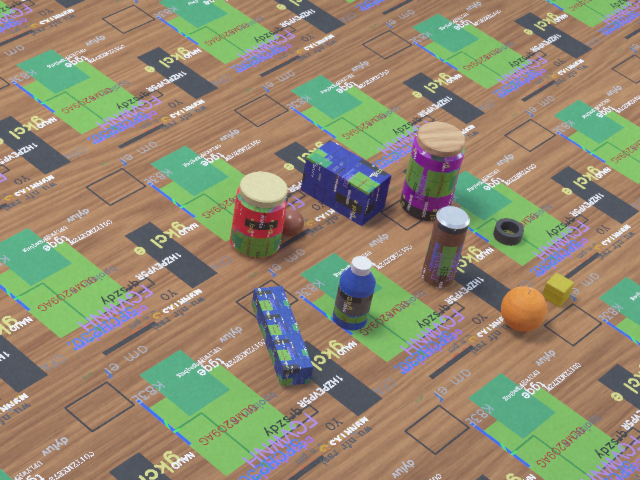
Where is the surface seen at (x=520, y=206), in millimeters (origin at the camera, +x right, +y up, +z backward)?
(343, 57, -2841)

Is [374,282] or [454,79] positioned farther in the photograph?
[454,79]

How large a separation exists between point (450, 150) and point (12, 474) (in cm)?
89.1

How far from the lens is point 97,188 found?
2712 mm

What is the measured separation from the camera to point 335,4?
3.23 metres

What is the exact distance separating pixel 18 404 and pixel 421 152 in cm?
78.3

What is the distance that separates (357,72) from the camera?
3.07 m

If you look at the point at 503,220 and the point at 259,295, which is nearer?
the point at 259,295

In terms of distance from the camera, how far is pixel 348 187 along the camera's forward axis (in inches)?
106.82

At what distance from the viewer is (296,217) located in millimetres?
2669

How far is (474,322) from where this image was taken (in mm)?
2604

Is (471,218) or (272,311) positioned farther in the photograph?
(471,218)

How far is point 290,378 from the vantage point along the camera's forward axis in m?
2.43

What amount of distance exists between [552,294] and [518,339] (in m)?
0.11

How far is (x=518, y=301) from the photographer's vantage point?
100.98 inches

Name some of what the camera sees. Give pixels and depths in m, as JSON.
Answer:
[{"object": "block", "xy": [557, 289], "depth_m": 2.643}, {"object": "ball", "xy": [293, 223], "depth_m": 2.665}]

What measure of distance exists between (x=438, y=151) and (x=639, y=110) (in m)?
0.61

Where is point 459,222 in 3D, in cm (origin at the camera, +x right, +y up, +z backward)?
(21.6, 2.7, -257.2)
